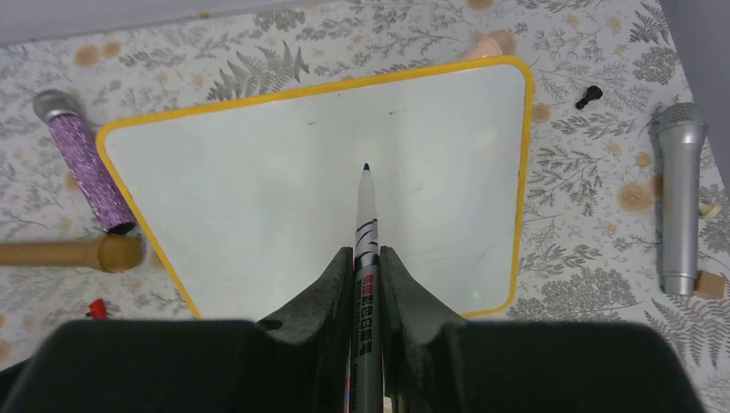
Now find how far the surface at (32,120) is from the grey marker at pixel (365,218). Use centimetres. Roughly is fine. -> The grey marker at pixel (365,218) and the surface at (32,120) are 66 centimetres apart.
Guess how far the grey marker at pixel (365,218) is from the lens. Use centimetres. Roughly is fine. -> The camera is separated from the grey marker at pixel (365,218) by 15 centimetres.
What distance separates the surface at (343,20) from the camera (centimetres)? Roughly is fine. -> The surface at (343,20) lies at roughly 56 centimetres from the camera.
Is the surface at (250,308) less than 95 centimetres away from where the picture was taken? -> Yes
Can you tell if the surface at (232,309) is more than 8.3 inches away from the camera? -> Yes
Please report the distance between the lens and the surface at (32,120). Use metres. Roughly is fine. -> The surface at (32,120) sits 0.55 metres from the camera.
